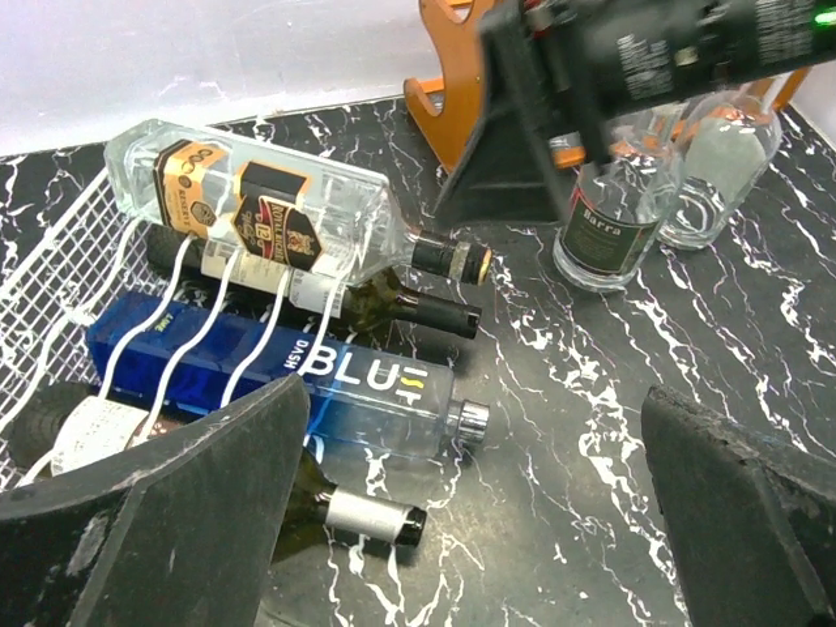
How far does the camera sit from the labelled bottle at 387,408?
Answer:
0.422 meters
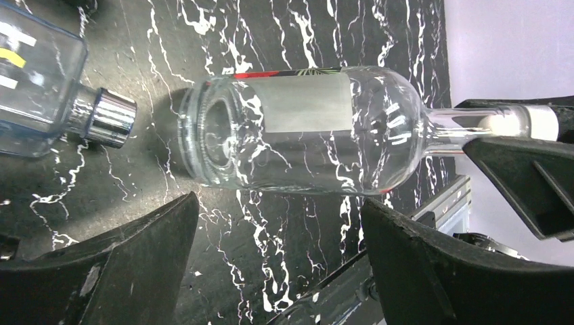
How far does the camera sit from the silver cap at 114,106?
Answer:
0.176 meters
